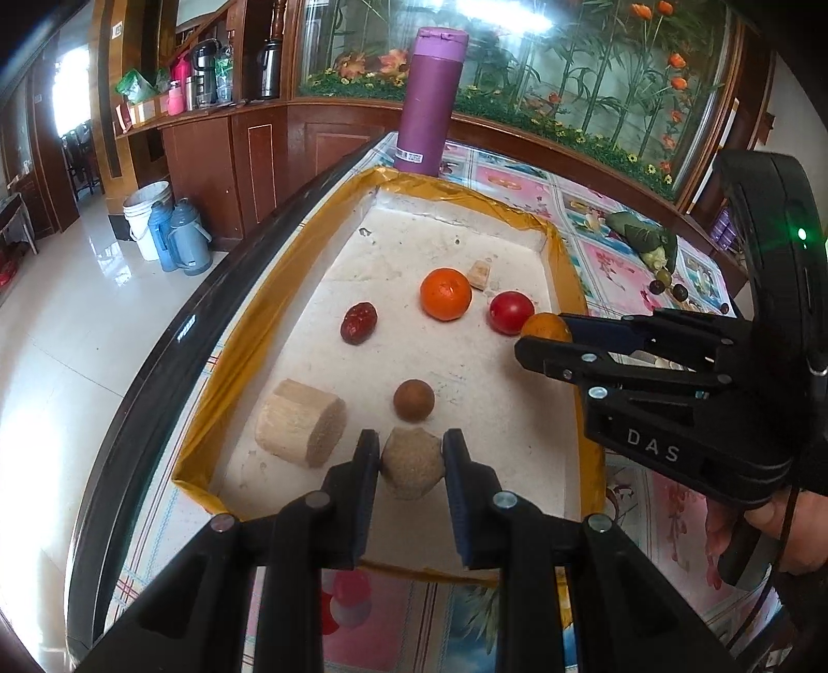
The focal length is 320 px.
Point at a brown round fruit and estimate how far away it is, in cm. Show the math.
Location: (415, 396)
Edges: (393, 400), (434, 400)
Apparent size = 434 - 393 = 41 px
True size: about 2.1 cm
Distance = focal length * true size / apparent size = 320 * 2.1 / 41 = 16.4 cm
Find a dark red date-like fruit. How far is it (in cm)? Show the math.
Location: (360, 319)
Edges: (343, 318), (375, 328)
Apparent size = sqrt((375 - 343)^2 + (328 - 318)^2) = 34 px
True size: about 2.0 cm
Distance = focal length * true size / apparent size = 320 * 2.0 / 34 = 18.8 cm
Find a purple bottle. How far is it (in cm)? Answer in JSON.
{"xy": [420, 141], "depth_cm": 33.1}
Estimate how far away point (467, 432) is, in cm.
17.0
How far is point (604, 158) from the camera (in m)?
0.947
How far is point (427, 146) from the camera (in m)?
0.337
